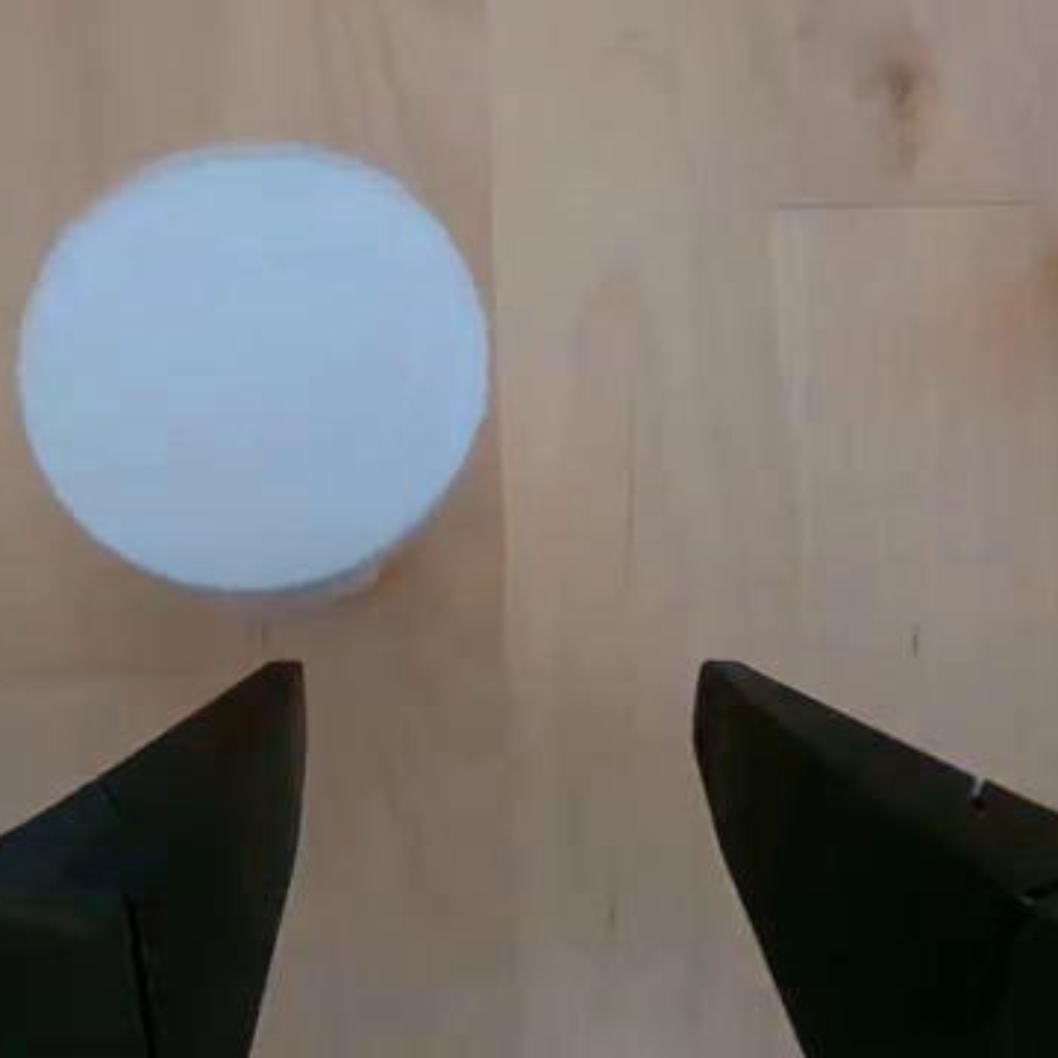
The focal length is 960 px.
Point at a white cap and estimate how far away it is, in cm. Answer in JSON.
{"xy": [257, 357], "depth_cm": 9.2}
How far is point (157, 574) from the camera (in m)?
0.088
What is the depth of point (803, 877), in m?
0.082
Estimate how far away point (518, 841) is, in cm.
14.6
